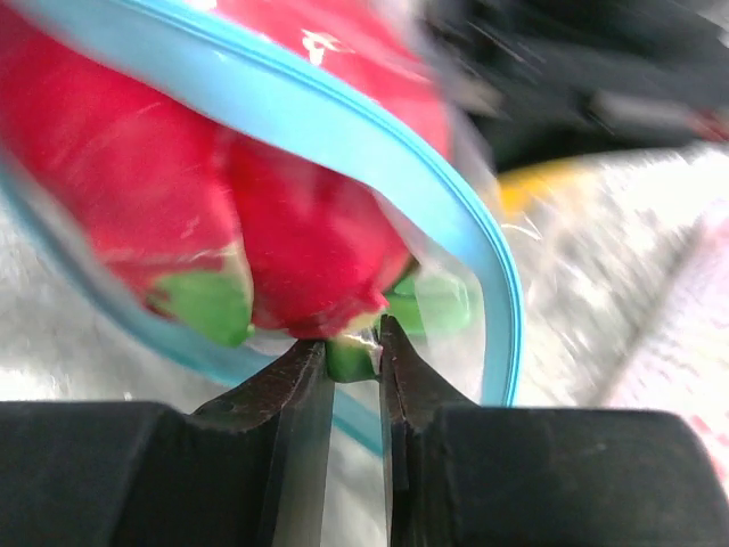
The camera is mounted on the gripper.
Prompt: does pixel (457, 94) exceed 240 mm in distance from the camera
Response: No.

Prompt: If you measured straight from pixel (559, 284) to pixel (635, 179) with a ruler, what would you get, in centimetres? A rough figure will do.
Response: 12 cm.

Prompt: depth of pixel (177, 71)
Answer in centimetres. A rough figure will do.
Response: 9 cm.

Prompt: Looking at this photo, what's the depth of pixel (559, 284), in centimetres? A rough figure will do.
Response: 26 cm.

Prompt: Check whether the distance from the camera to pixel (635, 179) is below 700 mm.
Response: Yes.

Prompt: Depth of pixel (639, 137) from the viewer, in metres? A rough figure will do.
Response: 0.14 m.

